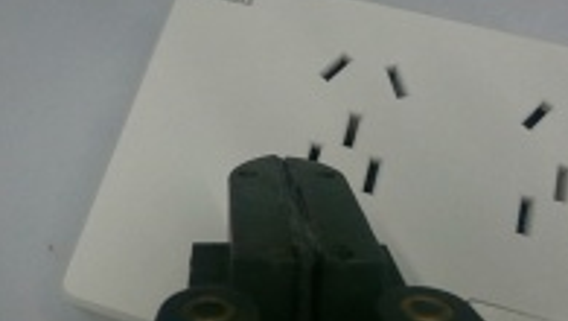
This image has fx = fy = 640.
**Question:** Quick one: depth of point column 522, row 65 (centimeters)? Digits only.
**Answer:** 14.5

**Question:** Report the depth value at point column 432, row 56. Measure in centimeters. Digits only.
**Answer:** 14.6

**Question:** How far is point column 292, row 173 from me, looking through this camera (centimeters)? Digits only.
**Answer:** 9.6

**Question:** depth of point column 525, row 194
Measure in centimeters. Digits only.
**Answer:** 13.3

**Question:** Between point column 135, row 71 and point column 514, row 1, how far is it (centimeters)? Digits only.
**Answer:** 10.6

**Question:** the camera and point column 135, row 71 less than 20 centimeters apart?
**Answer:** Yes

